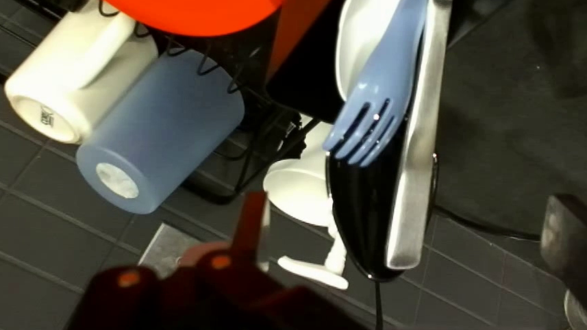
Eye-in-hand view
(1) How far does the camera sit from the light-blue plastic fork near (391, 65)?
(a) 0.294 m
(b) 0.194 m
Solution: b
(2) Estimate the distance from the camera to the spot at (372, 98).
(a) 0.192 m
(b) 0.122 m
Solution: a
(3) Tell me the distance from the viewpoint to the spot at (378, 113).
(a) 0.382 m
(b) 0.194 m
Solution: b
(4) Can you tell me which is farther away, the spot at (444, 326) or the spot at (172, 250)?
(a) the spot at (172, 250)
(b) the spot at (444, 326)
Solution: b
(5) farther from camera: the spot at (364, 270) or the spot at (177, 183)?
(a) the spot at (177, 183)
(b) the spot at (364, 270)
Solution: a
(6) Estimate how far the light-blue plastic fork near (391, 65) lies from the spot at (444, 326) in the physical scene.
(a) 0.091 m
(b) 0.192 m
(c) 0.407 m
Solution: c
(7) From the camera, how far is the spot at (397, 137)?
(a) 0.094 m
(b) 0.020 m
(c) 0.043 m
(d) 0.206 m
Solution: d
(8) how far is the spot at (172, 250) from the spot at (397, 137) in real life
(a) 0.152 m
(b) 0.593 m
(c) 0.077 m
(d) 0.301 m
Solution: d
